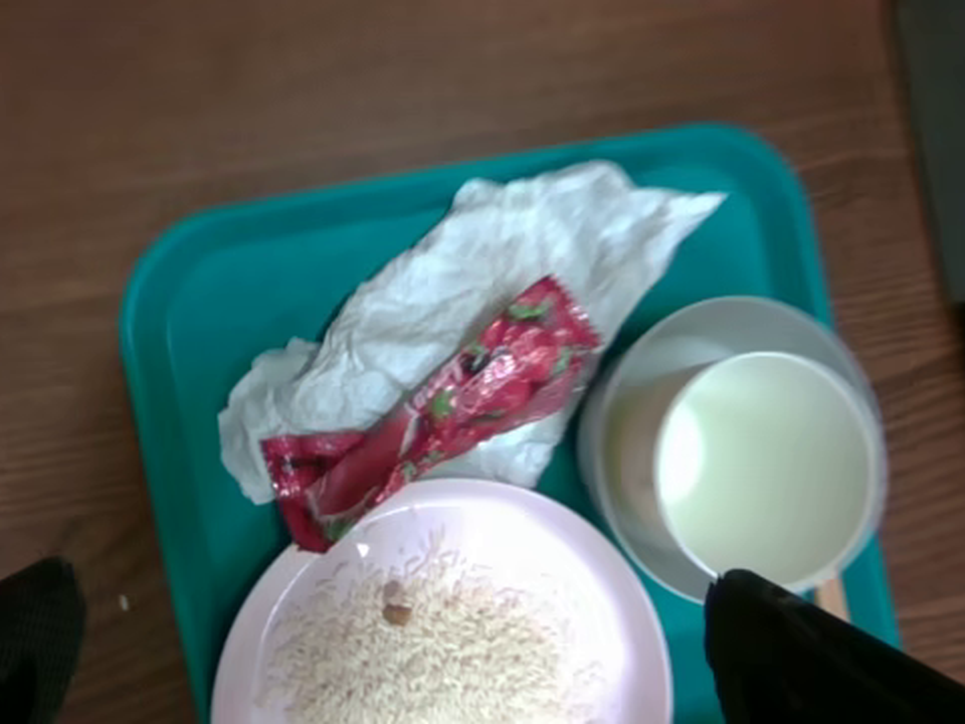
Give the straight-line distance between the plate @ (513, 533) and the tool tip.
It measures 18.9cm.
Give the straight-line distance between the teal tray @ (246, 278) and the tool tip.
It measures 20.5cm.
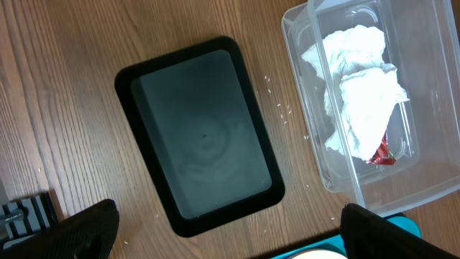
Give the straight-line distance between the teal tray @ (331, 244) and the tool tip.
It measures 42.1cm.
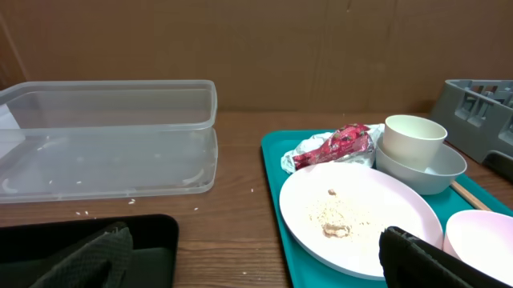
Give the straight-line distance between the teal tray @ (313, 274) and the tool tip.
It measures 20.2cm.
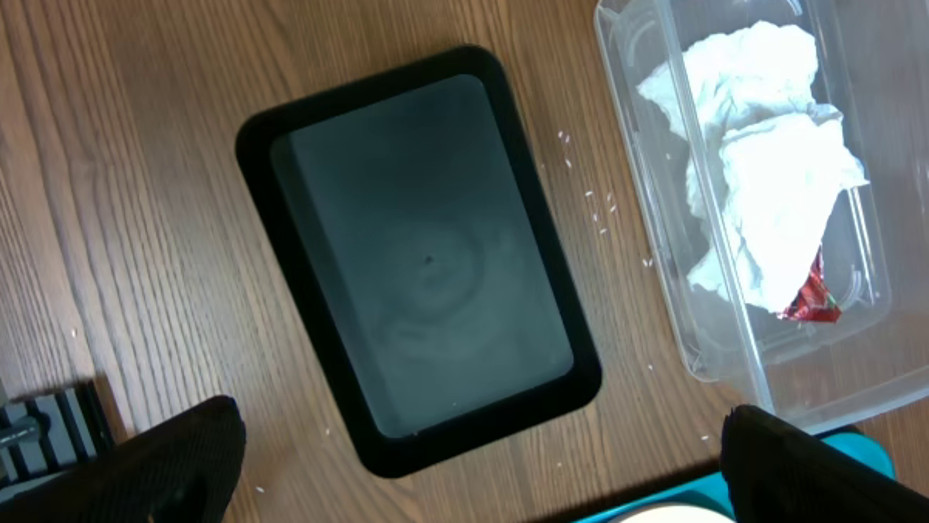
Give the straight-line distance between the teal tray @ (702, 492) and the tool tip.
It measures 42.1cm.
